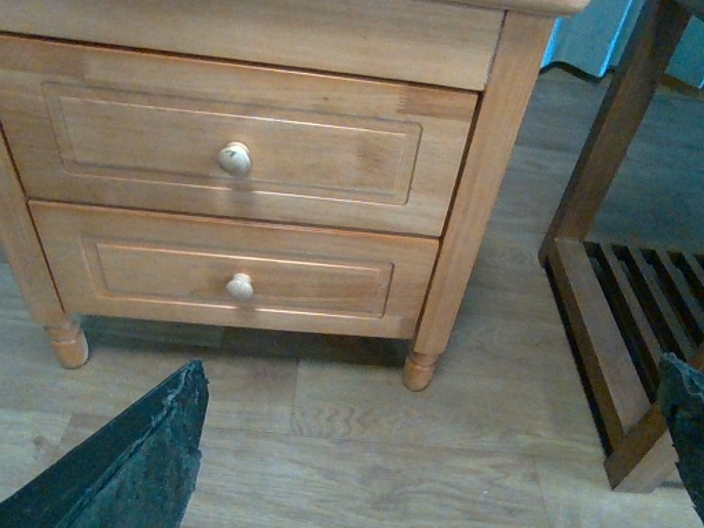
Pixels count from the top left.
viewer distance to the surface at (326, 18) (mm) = 373
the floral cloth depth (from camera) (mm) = not in this picture
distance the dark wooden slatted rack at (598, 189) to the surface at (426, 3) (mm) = 565
